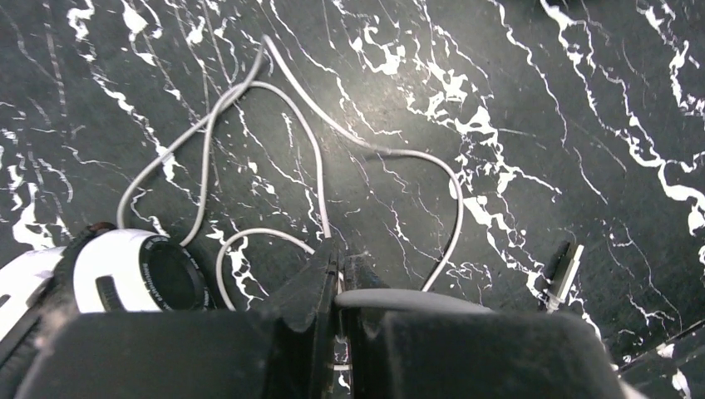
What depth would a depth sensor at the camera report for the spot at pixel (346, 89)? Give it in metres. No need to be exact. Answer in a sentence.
It's 0.28 m away.

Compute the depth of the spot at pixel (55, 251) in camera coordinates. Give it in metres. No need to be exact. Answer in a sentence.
I'd say 0.23 m.

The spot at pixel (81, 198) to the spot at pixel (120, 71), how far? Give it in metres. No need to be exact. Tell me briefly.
About 0.11 m, straight-line.

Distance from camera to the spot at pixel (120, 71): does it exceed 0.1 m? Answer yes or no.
yes

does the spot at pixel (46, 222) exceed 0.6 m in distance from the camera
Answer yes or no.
no

